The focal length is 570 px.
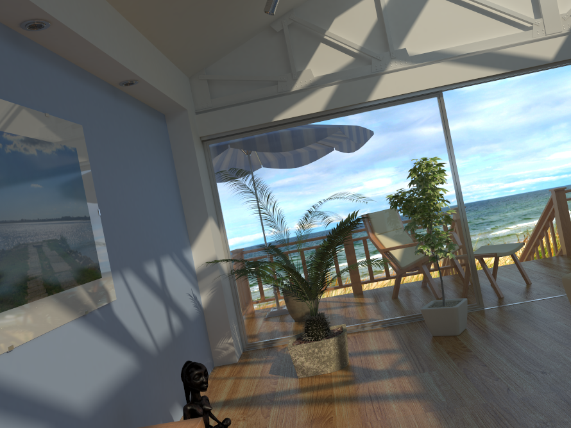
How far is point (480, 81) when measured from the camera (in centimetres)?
500

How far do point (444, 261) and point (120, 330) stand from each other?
10.4 ft

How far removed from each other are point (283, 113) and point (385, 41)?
1114 millimetres

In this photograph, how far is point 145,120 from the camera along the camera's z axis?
421cm

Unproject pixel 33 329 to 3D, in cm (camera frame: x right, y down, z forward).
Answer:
(-95, 44, 212)

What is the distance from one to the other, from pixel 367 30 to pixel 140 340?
3401 millimetres

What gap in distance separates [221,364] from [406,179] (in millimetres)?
2308

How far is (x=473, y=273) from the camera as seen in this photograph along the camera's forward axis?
5.11m

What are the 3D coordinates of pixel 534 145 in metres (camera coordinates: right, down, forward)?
(4.85, -1.34, 11.21)

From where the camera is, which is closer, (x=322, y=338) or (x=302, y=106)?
(x=322, y=338)

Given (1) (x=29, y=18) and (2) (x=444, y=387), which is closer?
(1) (x=29, y=18)

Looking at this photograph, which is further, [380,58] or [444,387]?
[380,58]

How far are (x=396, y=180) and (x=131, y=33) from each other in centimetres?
266

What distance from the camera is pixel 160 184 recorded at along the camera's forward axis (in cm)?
427

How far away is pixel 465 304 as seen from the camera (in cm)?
451

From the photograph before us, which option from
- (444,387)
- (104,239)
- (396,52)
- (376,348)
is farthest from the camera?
(396,52)

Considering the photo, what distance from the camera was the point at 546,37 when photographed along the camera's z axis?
4.97m

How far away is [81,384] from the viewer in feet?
7.98

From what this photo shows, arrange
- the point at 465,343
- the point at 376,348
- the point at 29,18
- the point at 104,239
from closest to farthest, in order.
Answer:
1. the point at 29,18
2. the point at 104,239
3. the point at 465,343
4. the point at 376,348

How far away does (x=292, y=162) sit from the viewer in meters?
5.20

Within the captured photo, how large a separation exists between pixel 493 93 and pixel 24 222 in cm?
1075

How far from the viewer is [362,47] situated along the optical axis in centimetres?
506

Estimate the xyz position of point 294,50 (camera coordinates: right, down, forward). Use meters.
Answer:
(0.08, -1.48, 5.15)
